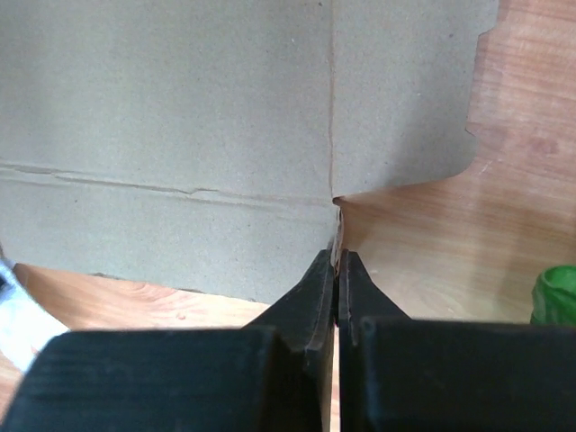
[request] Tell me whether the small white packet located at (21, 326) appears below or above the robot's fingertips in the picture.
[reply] Below.
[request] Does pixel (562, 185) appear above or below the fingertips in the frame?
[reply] Above.
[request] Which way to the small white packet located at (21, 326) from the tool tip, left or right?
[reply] Left.
